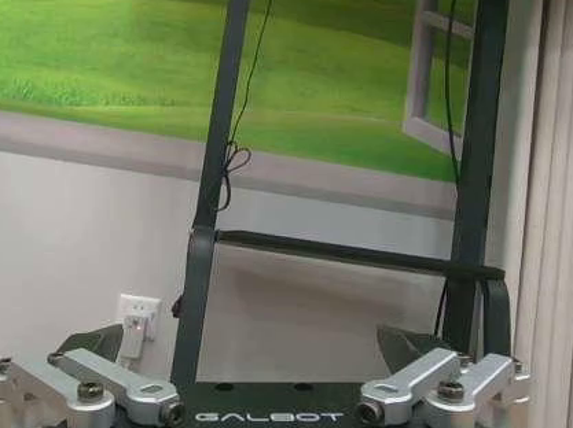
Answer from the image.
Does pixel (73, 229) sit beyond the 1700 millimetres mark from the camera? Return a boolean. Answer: false
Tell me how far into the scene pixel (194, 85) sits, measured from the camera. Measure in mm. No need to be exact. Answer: 1133
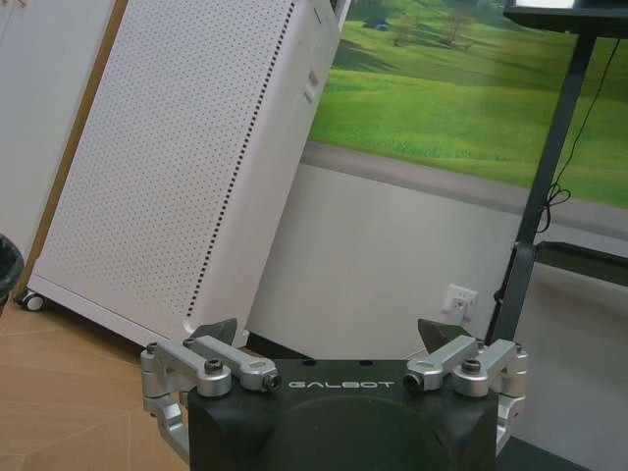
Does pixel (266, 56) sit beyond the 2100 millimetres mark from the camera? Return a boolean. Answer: false
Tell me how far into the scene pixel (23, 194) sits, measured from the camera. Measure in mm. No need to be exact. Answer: 1089
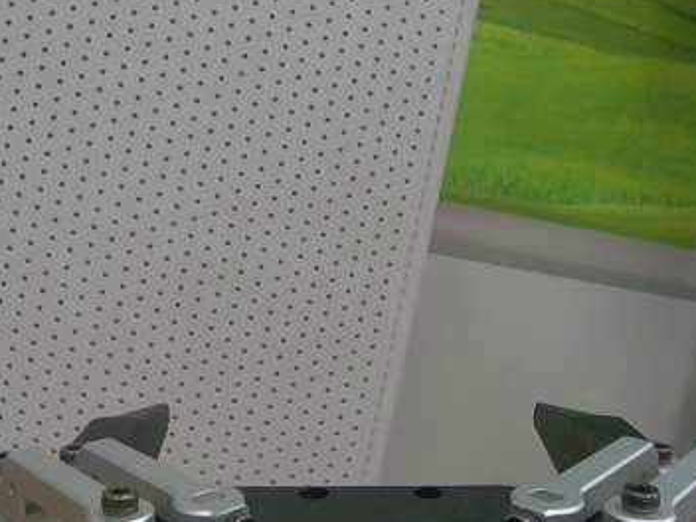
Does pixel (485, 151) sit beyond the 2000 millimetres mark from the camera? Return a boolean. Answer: false
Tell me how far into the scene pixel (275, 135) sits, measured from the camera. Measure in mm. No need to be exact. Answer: 697
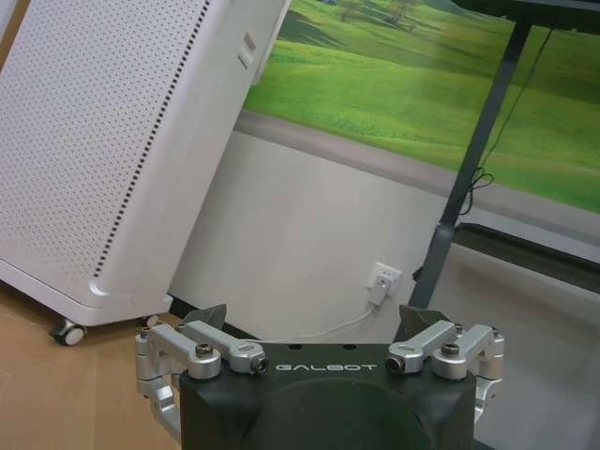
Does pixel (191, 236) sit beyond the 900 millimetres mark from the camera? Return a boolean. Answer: true
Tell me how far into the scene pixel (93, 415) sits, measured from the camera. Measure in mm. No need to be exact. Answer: 634
